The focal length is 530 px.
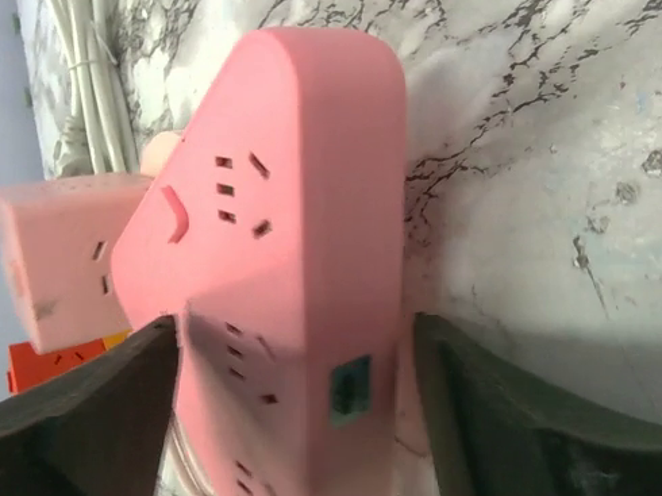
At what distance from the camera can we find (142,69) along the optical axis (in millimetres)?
320

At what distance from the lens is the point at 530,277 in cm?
12.5

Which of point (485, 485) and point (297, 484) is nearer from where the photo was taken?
point (485, 485)

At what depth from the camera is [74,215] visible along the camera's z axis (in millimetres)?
197

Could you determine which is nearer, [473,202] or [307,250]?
[307,250]

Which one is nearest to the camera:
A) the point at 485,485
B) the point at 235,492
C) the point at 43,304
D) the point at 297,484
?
the point at 485,485

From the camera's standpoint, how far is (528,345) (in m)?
0.127

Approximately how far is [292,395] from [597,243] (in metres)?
0.072

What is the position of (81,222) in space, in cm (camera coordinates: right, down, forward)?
(-9.5, -1.0, 19.9)

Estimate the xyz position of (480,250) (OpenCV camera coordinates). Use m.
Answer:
(0.038, 0.001, 0.135)

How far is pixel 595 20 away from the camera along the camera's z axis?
0.105 m

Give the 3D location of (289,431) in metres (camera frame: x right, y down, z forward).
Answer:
(-0.009, 0.042, 0.119)

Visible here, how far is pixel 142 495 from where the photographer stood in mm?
116

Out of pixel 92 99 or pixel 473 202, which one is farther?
pixel 92 99

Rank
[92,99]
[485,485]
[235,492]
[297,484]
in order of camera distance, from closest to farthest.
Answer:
[485,485]
[297,484]
[235,492]
[92,99]

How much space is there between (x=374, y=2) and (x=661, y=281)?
0.349 ft

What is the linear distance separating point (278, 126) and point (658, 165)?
0.071m

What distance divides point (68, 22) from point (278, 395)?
317 millimetres

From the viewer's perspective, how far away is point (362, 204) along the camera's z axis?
10.5cm

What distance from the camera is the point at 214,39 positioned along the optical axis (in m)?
0.240

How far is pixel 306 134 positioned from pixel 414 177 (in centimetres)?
6.2

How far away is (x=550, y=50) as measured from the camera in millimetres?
114

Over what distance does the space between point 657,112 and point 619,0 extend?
0.075ft
